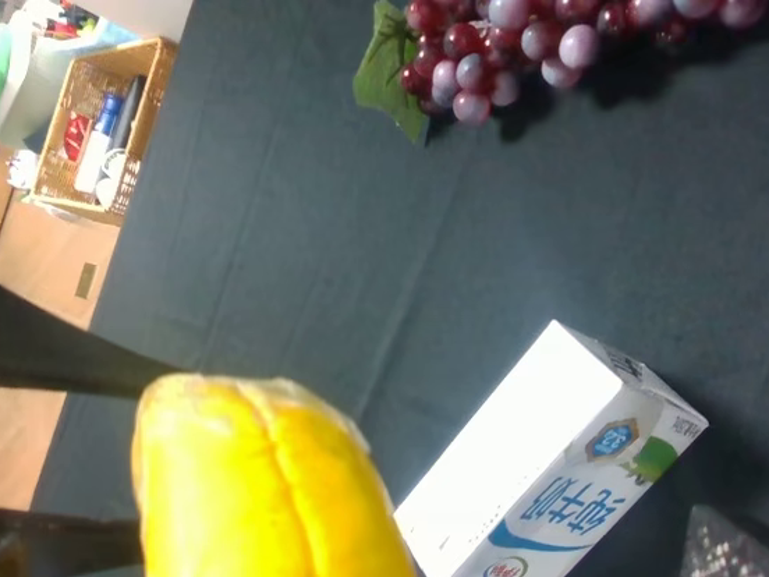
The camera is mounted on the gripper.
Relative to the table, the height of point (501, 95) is 1.7 cm.
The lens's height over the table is 32.7 cm.
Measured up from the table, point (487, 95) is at 2.1 cm.
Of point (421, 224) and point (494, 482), point (494, 482) is higher.
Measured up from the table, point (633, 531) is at 0.0 cm.
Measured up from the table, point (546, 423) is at 6.4 cm.
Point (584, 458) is 5.2 cm above the table.
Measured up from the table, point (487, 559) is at 5.4 cm.
